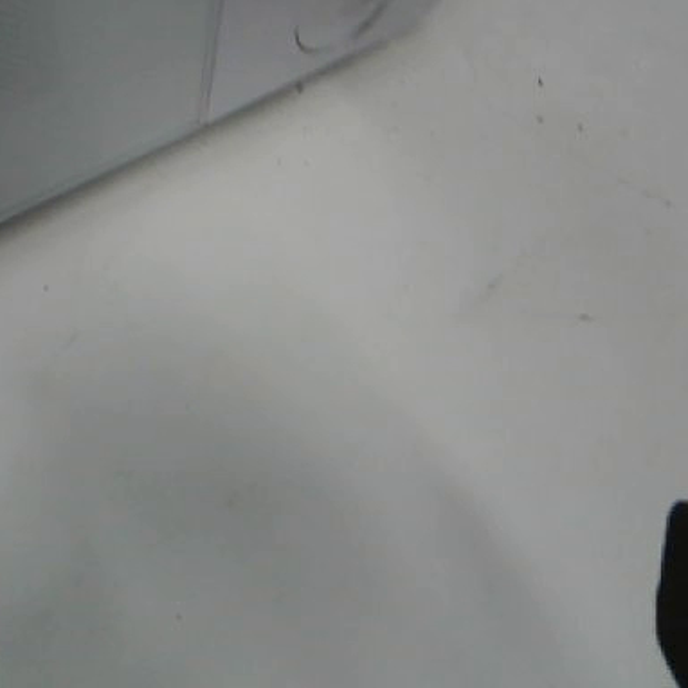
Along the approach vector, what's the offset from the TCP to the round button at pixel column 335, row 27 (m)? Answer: ~0.188 m.
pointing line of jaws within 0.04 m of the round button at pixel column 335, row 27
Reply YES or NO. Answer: NO.
